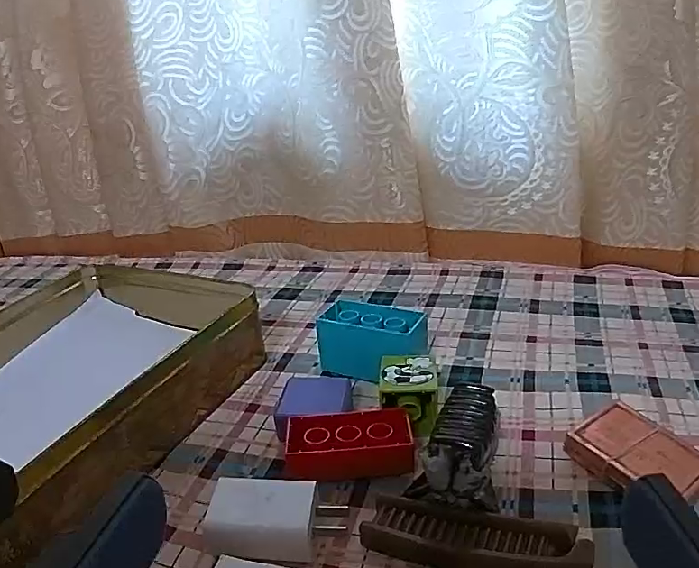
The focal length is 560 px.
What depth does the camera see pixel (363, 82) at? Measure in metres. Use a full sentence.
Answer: From the lens, pixel (363, 82) is about 0.461 metres away.
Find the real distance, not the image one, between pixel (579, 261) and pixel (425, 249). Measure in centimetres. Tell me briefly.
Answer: Straight-line distance, pixel (579, 261) to pixel (425, 249): 14.9 centimetres.
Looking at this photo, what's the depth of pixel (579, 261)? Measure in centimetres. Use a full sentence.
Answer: From where the picture was taken, pixel (579, 261) is about 48.9 centimetres away.
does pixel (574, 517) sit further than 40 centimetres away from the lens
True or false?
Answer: false
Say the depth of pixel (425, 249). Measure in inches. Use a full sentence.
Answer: Pixel (425, 249) has a depth from the camera of 20.9 inches.
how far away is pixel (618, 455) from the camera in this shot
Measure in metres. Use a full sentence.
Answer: The depth of pixel (618, 455) is 0.238 metres.
